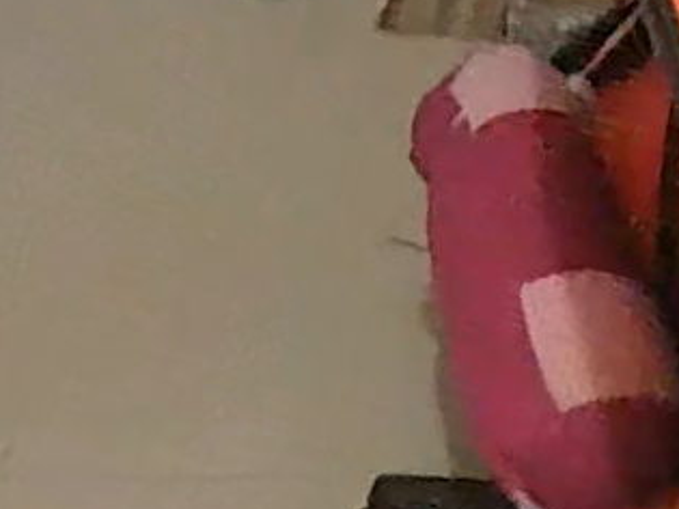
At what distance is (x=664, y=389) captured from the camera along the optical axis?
59.2cm

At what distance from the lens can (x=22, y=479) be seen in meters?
1.294

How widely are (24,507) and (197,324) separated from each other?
377 mm

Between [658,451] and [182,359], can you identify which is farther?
[182,359]

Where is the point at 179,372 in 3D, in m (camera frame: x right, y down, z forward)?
(-0.204, 0.150, 1.577)

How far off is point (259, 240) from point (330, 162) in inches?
5.70

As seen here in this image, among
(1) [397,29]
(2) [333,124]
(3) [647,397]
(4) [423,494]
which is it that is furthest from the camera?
(2) [333,124]

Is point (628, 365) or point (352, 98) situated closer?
point (628, 365)

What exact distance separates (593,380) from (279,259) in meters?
1.097

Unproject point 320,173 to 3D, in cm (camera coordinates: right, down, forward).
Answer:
(-2.6, -11.0, 168.4)

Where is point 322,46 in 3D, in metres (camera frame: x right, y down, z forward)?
(-0.022, -0.270, 1.610)

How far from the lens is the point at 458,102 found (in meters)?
0.772

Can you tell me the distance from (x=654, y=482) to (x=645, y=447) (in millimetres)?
17

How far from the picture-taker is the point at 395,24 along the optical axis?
1.512m

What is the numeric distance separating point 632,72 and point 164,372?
3.230 feet

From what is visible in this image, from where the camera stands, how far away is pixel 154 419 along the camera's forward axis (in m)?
1.553

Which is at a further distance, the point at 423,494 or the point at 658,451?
the point at 423,494

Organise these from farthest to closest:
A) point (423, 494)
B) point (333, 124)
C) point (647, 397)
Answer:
point (333, 124) → point (423, 494) → point (647, 397)

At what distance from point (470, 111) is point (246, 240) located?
3.028 ft

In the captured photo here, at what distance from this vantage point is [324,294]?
1.646 m

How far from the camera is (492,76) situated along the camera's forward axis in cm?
76.5

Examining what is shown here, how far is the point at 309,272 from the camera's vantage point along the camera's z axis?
166.0 centimetres

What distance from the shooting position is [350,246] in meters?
1.635
